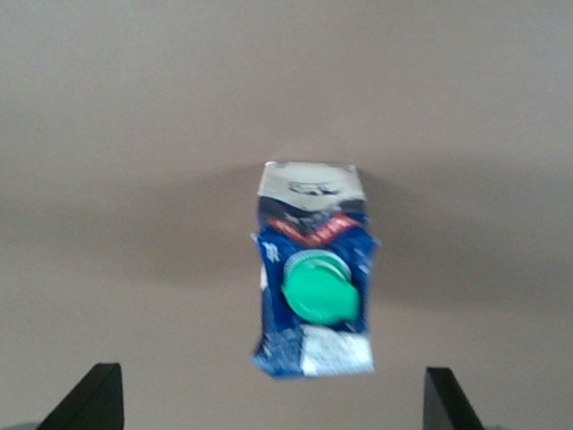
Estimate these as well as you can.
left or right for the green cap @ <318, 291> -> right
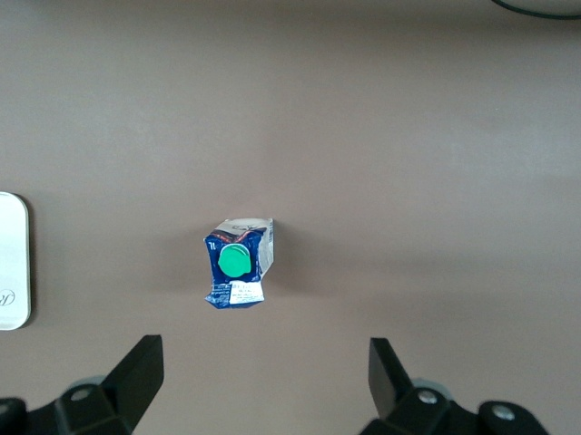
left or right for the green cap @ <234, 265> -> left
